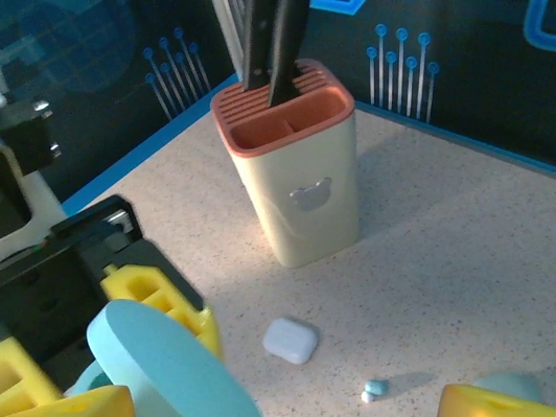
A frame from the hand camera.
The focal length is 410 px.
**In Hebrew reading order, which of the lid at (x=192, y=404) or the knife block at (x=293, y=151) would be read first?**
the knife block

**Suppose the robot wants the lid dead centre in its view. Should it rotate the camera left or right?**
left

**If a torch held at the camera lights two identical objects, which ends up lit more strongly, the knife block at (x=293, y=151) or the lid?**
the lid

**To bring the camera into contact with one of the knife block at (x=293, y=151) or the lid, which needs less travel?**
the lid

